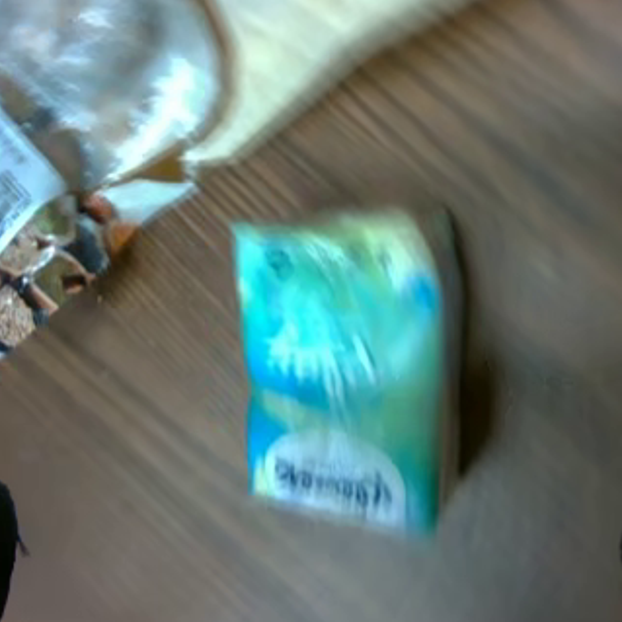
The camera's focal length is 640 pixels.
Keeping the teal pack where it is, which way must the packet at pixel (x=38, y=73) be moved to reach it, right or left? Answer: right
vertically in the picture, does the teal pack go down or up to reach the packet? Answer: up
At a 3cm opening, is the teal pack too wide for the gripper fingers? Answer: yes
